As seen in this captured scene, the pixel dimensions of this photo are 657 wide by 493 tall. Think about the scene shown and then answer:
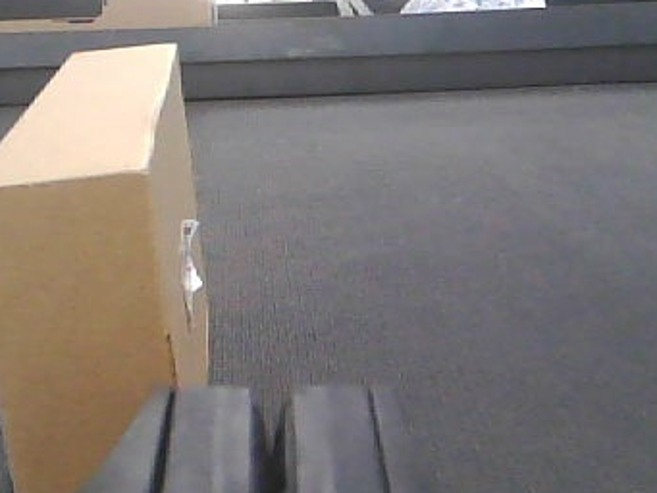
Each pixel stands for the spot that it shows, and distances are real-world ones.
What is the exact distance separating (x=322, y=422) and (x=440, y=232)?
541 mm

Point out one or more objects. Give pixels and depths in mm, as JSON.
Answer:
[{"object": "box", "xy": [87, 268], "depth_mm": 287}]

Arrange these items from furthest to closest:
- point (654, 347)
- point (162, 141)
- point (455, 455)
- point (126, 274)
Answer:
point (654, 347) → point (455, 455) → point (162, 141) → point (126, 274)

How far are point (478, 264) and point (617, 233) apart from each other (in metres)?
0.106

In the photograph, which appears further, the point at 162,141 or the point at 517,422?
the point at 517,422

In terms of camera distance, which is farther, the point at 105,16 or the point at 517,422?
the point at 105,16

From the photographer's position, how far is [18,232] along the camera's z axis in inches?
11.00

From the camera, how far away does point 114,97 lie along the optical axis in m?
0.388

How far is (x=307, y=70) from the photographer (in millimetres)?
997

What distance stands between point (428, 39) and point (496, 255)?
0.455 meters

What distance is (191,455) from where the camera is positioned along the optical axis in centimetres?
10.1

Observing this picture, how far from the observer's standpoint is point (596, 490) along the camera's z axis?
0.386 metres

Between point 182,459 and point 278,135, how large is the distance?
0.775m

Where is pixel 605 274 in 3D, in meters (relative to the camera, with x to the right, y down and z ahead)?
(0.160, 0.015, 0.572)

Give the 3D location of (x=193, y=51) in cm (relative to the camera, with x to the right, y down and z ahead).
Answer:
(-14.0, -20.5, 97.7)

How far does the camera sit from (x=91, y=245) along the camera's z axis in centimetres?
28.5

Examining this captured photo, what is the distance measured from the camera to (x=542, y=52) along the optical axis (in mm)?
1015

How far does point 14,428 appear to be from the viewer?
0.306 m
